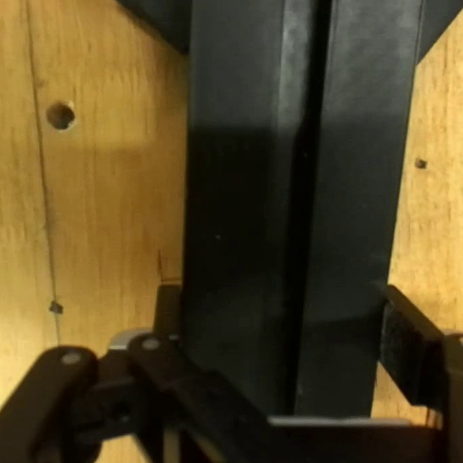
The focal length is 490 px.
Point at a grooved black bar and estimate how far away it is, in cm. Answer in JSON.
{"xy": [374, 24], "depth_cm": 13.1}
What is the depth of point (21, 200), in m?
0.176
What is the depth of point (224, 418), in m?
0.088
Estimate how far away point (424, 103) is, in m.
0.182
